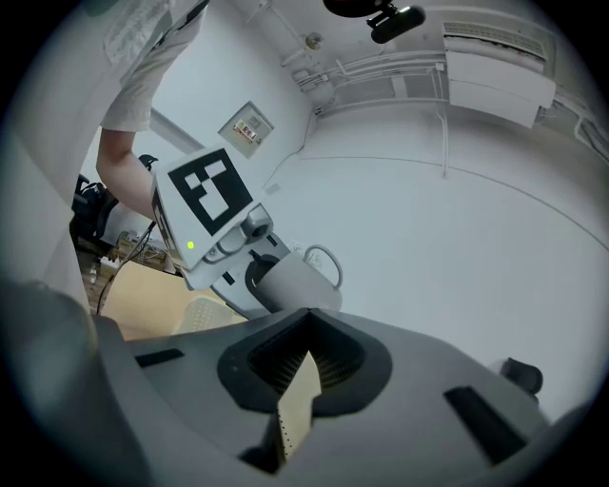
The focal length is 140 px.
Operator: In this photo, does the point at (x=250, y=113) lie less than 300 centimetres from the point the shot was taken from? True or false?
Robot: true
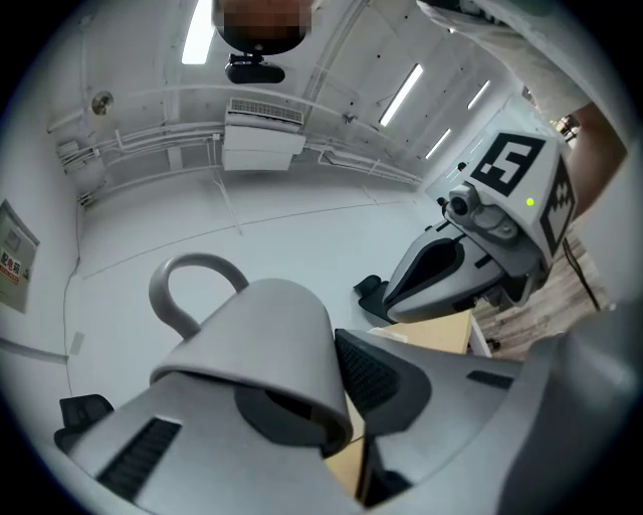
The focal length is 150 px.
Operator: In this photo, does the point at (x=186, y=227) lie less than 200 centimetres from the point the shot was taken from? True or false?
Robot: true
